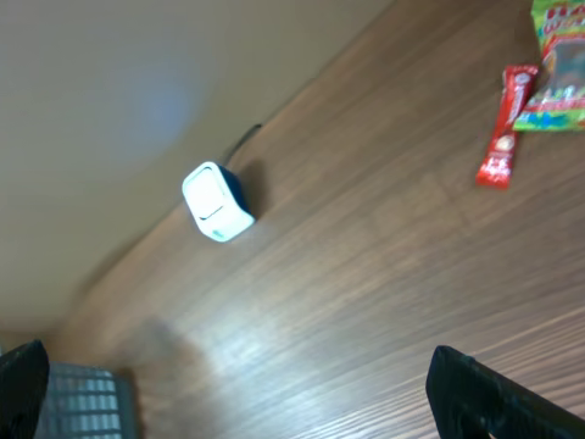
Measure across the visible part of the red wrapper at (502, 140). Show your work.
True span ~ 15.5 cm
Endpoints: (491, 185), (522, 65)
Span in the image = sqrt((522 - 491)**2 + (185 - 65)**2) = 124 px
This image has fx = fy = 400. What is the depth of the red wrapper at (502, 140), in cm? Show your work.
Distance from the camera = focal length * true span / span in the image = 400 * 15.5 / 124 = 50.0 cm
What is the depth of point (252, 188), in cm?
74.7
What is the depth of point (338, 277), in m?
0.579
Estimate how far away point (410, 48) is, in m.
0.603
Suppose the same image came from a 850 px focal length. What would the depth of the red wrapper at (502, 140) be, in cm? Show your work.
Distance from the camera = focal length * true span / span in the image = 850 * 15.5 / 124 = 106.2 cm
